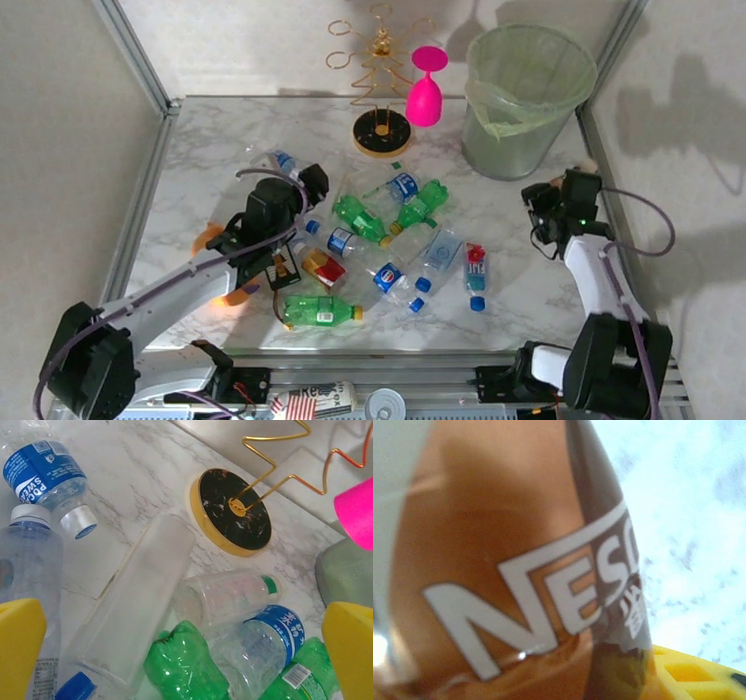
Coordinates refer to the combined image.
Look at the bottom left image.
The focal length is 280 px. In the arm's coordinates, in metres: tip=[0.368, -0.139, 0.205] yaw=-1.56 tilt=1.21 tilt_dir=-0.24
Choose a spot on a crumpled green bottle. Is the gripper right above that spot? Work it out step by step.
Crumpled green bottle: pixel (185, 664)
Going straight down, the gripper lands at: (55, 674)
Offset right in the image ≈ 0.094 m
Offset up in the image ≈ 0.011 m
Image right, in the arm's axes = (cos(yaw), sin(yaw)) = (cos(-1.56), sin(-1.56)) = (0.011, -1.000)
Image up, in the arm's axes = (-sin(yaw), cos(yaw)) = (1.000, 0.011)
Move = offset right × image right + offset up × image up = 0.094 × (0.011, -1.000) + 0.011 × (1.000, 0.011) = (0.012, -0.094) m
New position = tip + move = (0.368, -0.139) + (0.012, -0.094) = (0.380, -0.233) m
Distance to move = √(0.012² + (-0.094)²) = 0.095 m
Lined up (within 0.02 m)? 0.095 ≥ 0.02, so no
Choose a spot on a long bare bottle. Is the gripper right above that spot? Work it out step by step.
Long bare bottle: pixel (142, 601)
Going straight down, the gripper lands at: (55, 674)
Offset right in the image ≈ 0.049 m
Offset up in the image ≈ 0.057 m
Image right, in the arm's axes = (cos(yaw), sin(yaw)) = (cos(-1.56), sin(-1.56)) = (0.011, -1.000)
Image up, in the arm's axes = (-sin(yaw), cos(yaw)) = (1.000, 0.011)
Move = offset right × image right + offset up × image up = 0.049 × (0.011, -1.000) + 0.057 × (1.000, 0.011) = (0.058, -0.048) m
New position = tip + move = (0.368, -0.139) + (0.058, -0.048) = (0.426, -0.187) m
Distance to move = √(0.058² + (-0.048)²) = 0.075 m
Lined up (within 0.02 m)? 0.075 ≥ 0.02, so no
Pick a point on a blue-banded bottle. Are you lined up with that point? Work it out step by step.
Blue-banded bottle: pixel (274, 633)
Going straight down, the gripper lands at: (55, 674)
Offset right in the image ≈ 0.204 m
Offset up in the image ≈ 0.051 m
Image right, in the arm's axes = (cos(yaw), sin(yaw)) = (cos(-1.56), sin(-1.56)) = (0.011, -1.000)
Image up, in the arm's axes = (-sin(yaw), cos(yaw)) = (1.000, 0.011)
Move = offset right × image right + offset up × image up = 0.204 × (0.011, -1.000) + 0.051 × (1.000, 0.011) = (0.053, -0.203) m
New position = tip + move = (0.368, -0.139) + (0.053, -0.203) = (0.421, -0.342) m
Distance to move = √(0.053² + (-0.203)²) = 0.210 m
Lined up (within 0.02 m)? 0.210 ≥ 0.02, so no
